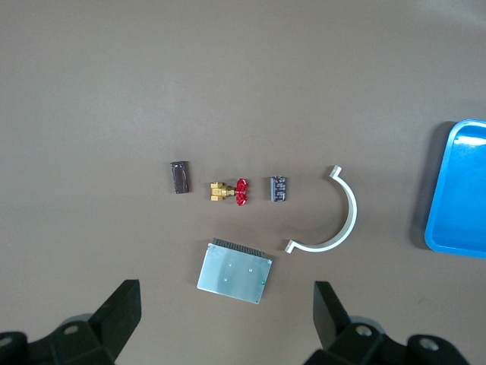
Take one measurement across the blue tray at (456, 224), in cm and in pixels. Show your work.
True size ≈ 25.4 cm
Opposite edges: (455, 125), (455, 253)
Size in pixels = 253 − 125 = 128 px
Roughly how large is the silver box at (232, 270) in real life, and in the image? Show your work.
True size ≈ 12.8 cm
Opposite edges: (204, 262), (266, 280)
Size in pixels = √((266 − 204)² + (280 − 262)²) = 65 px
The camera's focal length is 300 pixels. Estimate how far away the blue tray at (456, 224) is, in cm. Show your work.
Distance from the camera = focal length × true size ÷ size in pixels = 300 × 25.4 ÷ 128 = 59.5 cm
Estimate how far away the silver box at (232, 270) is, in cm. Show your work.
Distance from the camera = focal length × true size ÷ size in pixels = 300 × 12.8 ÷ 65 = 59.1 cm
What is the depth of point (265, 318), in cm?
63.5
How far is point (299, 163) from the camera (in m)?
0.589
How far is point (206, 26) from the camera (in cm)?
55.2
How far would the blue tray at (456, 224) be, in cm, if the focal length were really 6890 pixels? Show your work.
Distance from the camera = focal length × true size ÷ size in pixels = 6890 × 25.4 ÷ 128 = 1367.2 cm
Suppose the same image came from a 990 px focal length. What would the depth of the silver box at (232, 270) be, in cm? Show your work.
Distance from the camera = focal length × true size ÷ size in pixels = 990 × 12.8 ÷ 65 = 195.0 cm
